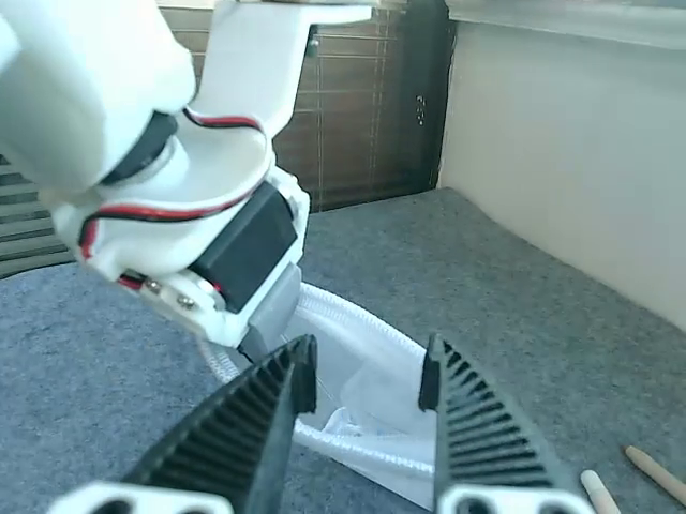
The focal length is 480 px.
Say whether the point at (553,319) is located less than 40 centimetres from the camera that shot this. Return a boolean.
False
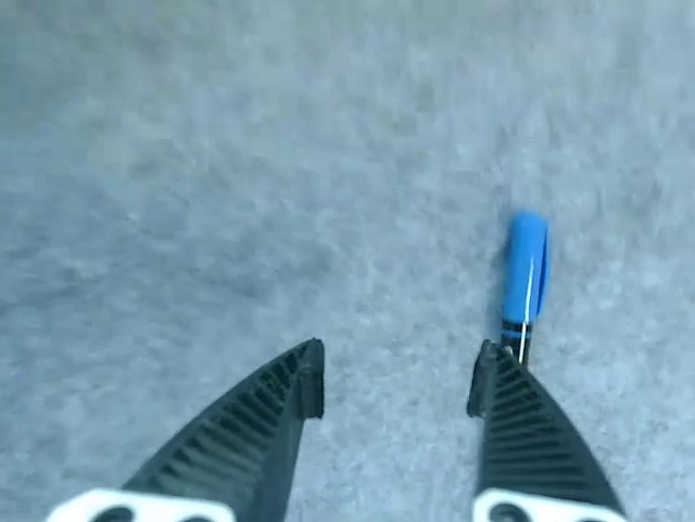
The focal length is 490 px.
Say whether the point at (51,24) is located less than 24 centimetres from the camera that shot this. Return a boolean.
True
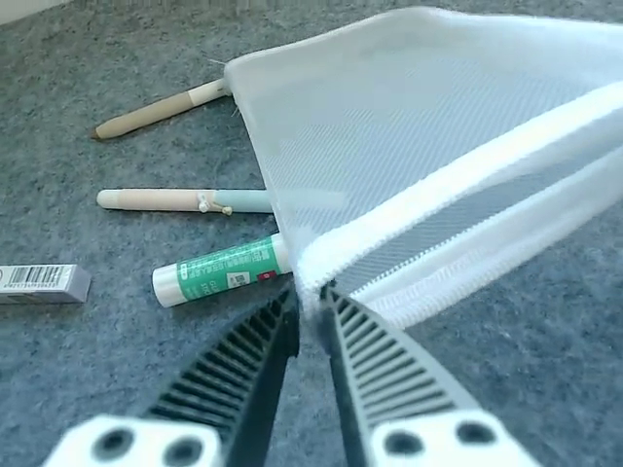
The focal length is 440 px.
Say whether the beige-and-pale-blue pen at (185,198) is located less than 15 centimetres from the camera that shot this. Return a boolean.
False
